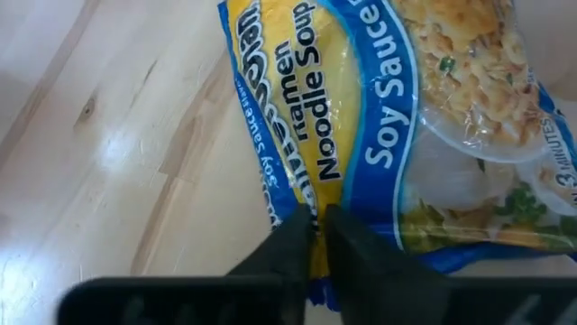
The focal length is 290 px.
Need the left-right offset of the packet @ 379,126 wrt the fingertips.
18 mm right

